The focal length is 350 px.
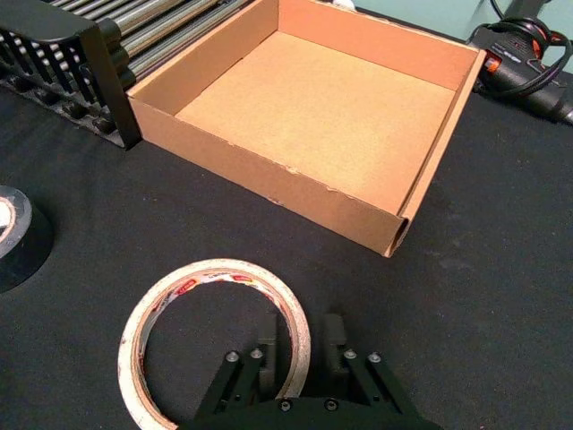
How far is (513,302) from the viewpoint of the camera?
19.9 cm

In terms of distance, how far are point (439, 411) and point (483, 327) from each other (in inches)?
2.09

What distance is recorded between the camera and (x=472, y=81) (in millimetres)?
256

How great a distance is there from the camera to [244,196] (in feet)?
0.773

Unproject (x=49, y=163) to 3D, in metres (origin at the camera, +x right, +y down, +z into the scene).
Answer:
(-0.170, -0.040, 0.248)

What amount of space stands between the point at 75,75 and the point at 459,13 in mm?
362

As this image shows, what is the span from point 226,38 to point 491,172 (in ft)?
0.775

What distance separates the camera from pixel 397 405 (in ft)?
0.438

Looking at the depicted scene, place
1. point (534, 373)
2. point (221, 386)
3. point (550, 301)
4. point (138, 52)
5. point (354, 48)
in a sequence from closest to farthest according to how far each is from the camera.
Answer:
point (221, 386) < point (534, 373) < point (550, 301) < point (138, 52) < point (354, 48)

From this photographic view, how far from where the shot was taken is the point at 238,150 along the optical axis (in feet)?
0.687

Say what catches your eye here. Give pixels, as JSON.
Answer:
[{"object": "thin whitish translucent tape ring", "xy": [214, 270]}]

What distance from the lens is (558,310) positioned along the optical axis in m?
0.197

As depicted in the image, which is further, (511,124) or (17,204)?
(511,124)

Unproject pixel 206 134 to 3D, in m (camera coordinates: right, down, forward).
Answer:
(-0.050, -0.052, 0.216)

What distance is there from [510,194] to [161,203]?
24.0cm

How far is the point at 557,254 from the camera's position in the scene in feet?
0.716

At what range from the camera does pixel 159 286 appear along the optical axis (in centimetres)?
19.1

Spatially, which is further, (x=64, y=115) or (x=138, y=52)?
(x=64, y=115)
